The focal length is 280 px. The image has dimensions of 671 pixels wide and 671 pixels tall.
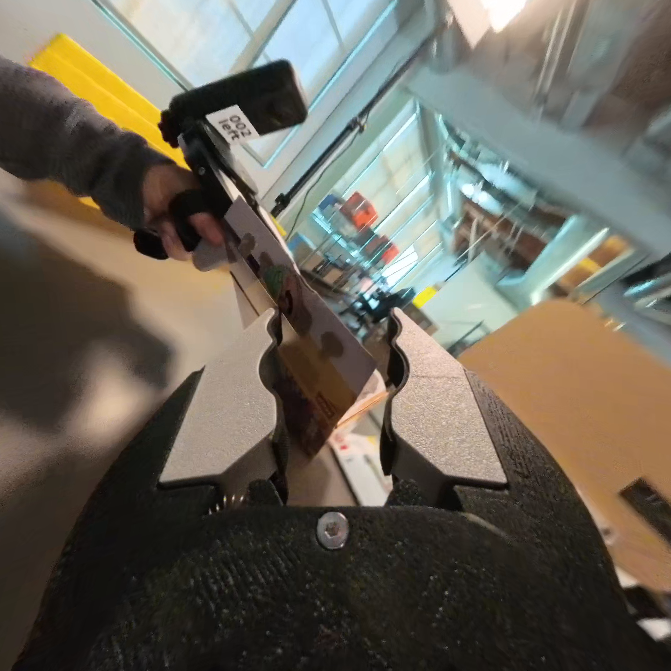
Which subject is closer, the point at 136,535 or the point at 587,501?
the point at 136,535

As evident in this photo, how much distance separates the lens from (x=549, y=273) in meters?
4.57

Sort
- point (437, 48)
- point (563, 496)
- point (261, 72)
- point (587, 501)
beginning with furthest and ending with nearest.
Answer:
point (437, 48), point (587, 501), point (261, 72), point (563, 496)

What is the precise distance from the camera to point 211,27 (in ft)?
7.10

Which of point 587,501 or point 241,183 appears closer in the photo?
point 241,183

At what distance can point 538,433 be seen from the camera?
39.8 centimetres

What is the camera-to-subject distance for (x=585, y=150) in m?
2.31

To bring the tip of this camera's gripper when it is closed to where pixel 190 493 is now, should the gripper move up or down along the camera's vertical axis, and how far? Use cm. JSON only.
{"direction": "down", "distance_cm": 4.7}

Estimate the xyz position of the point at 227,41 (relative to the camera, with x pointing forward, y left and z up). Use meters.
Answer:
(2.279, 0.876, 2.384)

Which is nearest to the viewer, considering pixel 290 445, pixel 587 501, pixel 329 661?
pixel 329 661

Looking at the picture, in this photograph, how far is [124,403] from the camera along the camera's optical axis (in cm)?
19.4

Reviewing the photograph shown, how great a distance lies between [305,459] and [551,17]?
323.4 centimetres

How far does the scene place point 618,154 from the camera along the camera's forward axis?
87.32 inches

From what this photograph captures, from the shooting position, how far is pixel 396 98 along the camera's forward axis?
10.390ft

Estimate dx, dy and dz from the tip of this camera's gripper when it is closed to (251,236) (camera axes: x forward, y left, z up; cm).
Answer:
(3.4, 5.5, 5.2)

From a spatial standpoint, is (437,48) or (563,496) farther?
(437,48)

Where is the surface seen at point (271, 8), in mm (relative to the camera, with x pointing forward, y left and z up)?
(2289, 521, 2661)

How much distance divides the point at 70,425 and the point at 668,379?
64.2cm

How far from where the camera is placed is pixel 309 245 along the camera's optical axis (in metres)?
3.90

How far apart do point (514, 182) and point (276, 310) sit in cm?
414.4

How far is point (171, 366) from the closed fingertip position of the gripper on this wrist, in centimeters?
17.5

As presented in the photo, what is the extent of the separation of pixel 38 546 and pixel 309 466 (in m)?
0.20

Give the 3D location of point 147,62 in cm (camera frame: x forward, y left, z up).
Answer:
(206.1, 137.5, 199.7)

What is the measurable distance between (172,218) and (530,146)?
3.32m

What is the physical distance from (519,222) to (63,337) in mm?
4983

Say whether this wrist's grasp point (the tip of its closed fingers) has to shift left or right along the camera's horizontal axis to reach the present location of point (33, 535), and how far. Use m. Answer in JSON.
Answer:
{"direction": "left", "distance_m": 0.134}

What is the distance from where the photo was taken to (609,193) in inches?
87.98
